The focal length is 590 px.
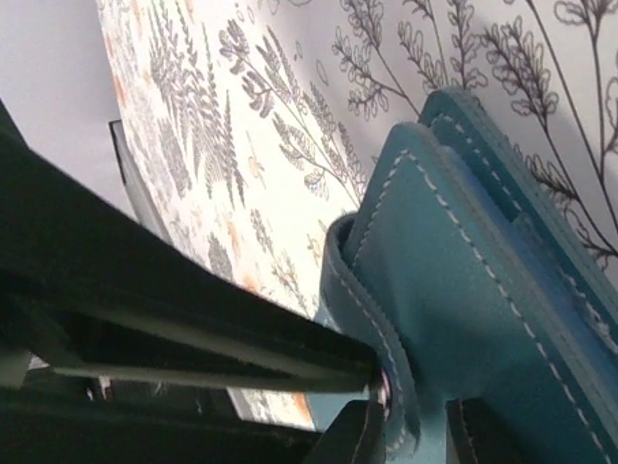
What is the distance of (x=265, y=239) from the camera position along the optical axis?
0.760ft

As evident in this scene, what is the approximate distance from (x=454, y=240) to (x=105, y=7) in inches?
17.82

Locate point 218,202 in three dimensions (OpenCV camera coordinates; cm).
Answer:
(-4.1, -1.4, 28.9)

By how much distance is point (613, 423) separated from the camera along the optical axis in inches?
2.45

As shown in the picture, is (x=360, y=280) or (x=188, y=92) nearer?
(x=360, y=280)

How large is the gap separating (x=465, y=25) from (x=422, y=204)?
2.9 cm

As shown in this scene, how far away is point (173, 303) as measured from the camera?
0.318 ft

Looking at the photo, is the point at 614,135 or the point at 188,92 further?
the point at 188,92

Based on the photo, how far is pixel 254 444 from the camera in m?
0.09

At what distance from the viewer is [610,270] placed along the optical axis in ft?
0.24

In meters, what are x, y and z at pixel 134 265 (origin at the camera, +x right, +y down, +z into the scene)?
(-0.026, 0.005, 0.096)

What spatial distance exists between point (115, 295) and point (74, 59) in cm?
55.9

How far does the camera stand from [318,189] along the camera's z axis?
0.17 m

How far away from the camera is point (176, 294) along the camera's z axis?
97 millimetres

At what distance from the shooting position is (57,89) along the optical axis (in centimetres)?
60.5

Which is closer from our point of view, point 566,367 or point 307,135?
point 566,367
